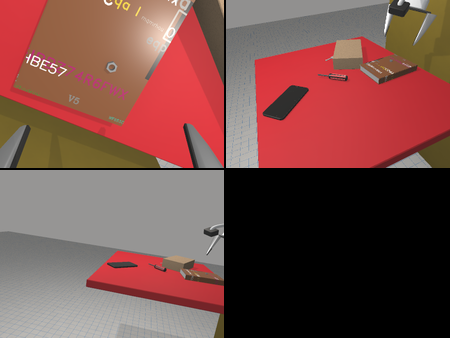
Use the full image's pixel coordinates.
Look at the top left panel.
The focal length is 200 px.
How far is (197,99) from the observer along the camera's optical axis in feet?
0.843

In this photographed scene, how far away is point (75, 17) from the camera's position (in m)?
0.181

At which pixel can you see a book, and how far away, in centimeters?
(105, 31), 18.8 centimeters

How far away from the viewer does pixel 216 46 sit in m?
0.211

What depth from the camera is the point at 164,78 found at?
24.0 cm

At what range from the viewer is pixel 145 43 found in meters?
0.197

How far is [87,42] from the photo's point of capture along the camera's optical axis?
0.190 metres

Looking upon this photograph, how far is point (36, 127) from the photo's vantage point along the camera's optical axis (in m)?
0.503

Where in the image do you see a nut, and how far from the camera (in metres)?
[112,69], 0.200 metres

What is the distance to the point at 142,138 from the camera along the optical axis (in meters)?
0.268

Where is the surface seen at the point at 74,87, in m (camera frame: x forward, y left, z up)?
(0.205, 0.037, -0.004)

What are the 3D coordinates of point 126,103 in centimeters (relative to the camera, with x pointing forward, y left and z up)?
(21.9, -1.6, -2.2)
